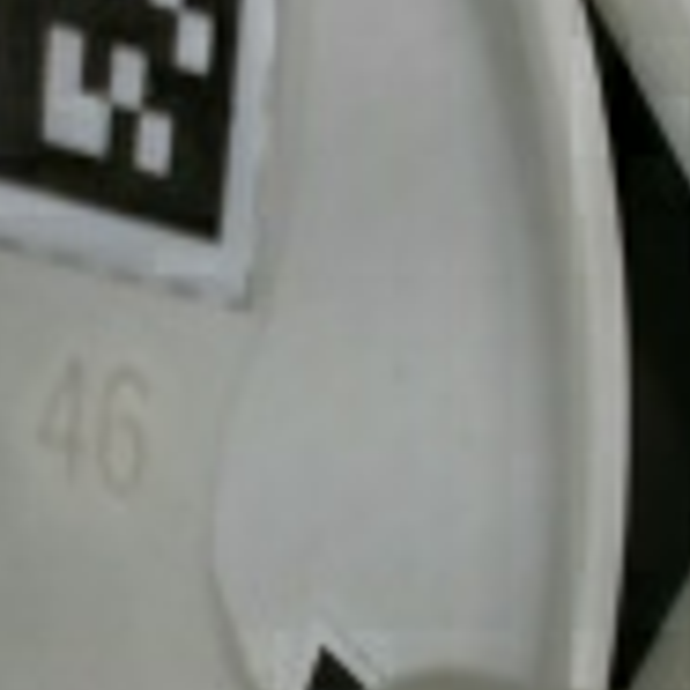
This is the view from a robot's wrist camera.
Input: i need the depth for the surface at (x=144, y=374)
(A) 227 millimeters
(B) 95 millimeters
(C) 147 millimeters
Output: B
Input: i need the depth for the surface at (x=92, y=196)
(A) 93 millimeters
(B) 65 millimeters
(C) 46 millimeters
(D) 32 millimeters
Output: A
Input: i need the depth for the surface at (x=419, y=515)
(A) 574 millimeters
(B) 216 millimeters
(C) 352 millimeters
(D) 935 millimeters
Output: B
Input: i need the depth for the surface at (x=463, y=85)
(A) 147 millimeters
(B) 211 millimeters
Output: B
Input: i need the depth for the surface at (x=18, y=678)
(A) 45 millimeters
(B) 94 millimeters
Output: B
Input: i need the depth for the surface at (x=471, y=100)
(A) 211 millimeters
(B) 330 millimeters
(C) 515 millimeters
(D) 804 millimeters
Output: A
